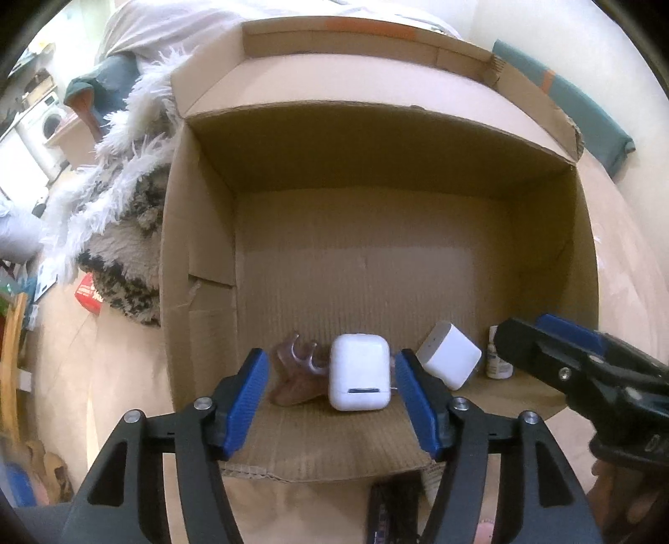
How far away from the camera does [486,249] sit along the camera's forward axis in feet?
0.697

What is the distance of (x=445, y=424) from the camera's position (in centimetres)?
6.4

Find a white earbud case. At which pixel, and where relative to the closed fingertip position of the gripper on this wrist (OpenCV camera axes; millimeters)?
[360,373], offset (19, 24, 33)

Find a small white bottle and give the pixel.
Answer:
(498, 364)

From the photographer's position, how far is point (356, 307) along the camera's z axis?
7.85 inches

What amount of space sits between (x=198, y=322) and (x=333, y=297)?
10.4 cm

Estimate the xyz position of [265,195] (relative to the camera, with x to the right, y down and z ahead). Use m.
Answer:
(-0.055, -0.074, 0.201)

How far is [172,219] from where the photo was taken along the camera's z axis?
0.101m

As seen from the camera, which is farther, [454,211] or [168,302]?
[454,211]

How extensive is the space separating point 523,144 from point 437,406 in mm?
167

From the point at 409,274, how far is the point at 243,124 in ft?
0.536

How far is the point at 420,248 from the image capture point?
0.207m

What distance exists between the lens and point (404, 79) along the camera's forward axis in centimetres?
13.6

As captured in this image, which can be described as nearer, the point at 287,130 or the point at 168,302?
the point at 168,302

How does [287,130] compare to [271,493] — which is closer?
[287,130]

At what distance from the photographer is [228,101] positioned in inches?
4.13

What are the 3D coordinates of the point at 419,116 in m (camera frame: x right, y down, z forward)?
(0.047, -0.090, 0.111)

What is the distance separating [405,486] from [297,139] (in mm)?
249

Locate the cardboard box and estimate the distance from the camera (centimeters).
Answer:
(201, 234), 13.4 centimeters

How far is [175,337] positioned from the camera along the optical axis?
100 mm
